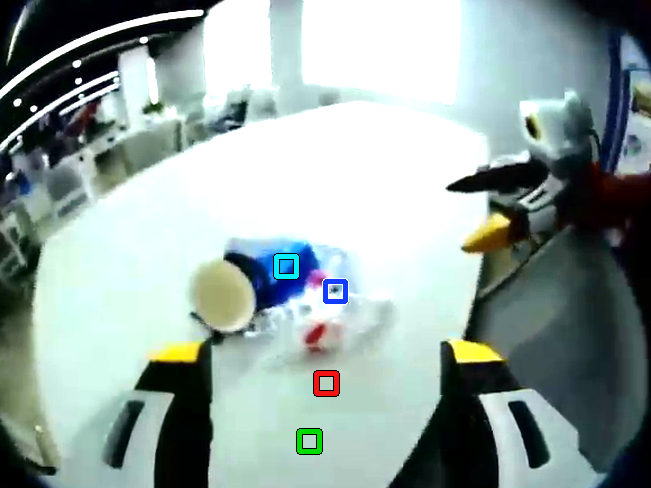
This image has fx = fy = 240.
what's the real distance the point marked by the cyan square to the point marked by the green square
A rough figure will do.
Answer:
221 millimetres
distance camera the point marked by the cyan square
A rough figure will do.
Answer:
316 millimetres
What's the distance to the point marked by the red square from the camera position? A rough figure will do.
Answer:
235 millimetres
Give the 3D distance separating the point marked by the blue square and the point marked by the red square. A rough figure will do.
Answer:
122 millimetres
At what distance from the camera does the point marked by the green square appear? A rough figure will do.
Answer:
182 millimetres
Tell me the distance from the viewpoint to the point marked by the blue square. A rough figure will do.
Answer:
313 millimetres
